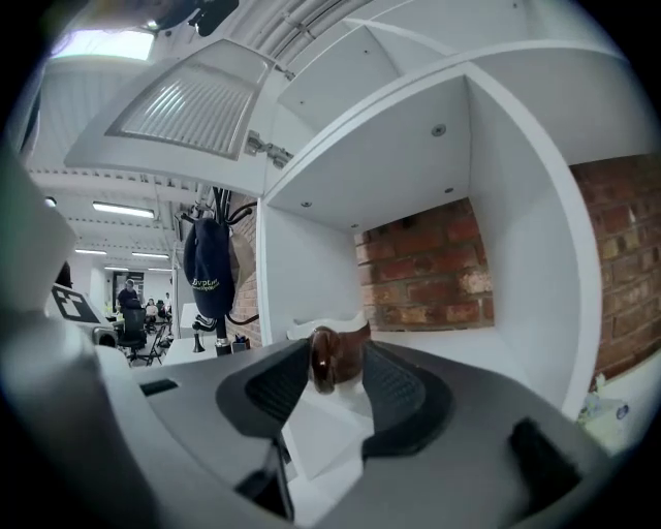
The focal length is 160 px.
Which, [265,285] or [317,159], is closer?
[317,159]

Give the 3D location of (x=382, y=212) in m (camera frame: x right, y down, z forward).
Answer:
(0.091, -0.093, 0.269)

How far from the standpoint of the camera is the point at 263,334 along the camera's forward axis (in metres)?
0.187

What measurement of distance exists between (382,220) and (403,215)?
42mm

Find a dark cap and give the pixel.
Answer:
(210,272)

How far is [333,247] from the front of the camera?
0.976ft

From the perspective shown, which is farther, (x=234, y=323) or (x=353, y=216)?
(x=234, y=323)

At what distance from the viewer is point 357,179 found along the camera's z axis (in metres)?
0.178

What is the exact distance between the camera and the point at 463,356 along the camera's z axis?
0.141 m

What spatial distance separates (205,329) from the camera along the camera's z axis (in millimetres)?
336

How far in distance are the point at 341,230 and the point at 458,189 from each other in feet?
0.754

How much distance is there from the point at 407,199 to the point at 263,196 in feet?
0.739

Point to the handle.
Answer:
(322, 358)

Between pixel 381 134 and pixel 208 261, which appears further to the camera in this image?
pixel 208 261

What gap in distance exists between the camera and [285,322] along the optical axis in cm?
19.5

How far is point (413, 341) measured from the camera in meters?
0.239

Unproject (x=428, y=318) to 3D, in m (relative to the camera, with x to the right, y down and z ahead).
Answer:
(0.222, 0.129, 0.320)

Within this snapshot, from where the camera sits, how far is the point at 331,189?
0.634 ft

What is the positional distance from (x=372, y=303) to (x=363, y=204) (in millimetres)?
280
